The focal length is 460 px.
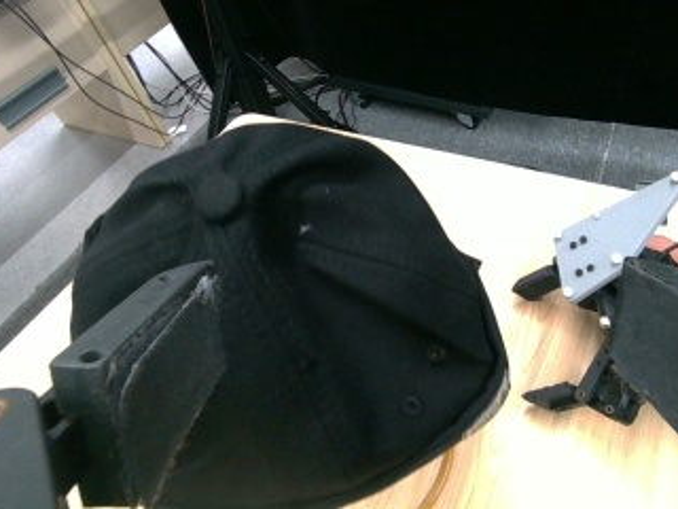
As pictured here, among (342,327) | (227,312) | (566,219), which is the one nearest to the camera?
(227,312)

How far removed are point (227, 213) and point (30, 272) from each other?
62.06 inches

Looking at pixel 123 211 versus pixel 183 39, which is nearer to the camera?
pixel 123 211

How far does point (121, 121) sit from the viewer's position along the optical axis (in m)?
1.711

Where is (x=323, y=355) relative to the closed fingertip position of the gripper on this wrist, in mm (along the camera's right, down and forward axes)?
(-22, 25, 39)

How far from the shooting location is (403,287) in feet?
0.561

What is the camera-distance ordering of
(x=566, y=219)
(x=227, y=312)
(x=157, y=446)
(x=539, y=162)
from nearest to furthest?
(x=157, y=446) → (x=227, y=312) → (x=566, y=219) → (x=539, y=162)

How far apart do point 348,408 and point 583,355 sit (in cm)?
27.6

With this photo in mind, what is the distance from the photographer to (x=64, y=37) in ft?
4.409

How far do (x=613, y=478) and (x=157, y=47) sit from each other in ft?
6.306

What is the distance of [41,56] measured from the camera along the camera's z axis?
1303mm

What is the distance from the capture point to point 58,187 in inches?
66.35

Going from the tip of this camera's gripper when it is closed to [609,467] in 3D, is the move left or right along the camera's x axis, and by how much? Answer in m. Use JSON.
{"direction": "right", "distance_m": 0.169}

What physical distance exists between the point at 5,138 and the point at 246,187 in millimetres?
1467

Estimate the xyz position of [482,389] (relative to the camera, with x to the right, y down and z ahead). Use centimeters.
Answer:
(5.8, 5.4, 18.2)

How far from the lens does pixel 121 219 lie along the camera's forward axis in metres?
0.187

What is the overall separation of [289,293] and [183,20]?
149.4 centimetres

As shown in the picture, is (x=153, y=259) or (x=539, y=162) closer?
(x=153, y=259)

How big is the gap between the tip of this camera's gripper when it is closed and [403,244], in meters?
0.064

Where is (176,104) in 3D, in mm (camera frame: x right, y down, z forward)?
(-624, -579, 1820)

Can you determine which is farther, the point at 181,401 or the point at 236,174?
the point at 236,174

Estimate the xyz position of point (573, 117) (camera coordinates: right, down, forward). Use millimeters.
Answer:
(676, -395, 1280)

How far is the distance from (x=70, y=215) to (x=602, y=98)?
1667 mm

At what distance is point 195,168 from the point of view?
0.162 metres

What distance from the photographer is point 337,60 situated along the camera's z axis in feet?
5.087

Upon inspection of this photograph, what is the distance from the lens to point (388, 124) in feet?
5.048

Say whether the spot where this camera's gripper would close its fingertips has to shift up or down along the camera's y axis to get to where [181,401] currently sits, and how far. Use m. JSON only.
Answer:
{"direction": "down", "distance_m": 0.018}
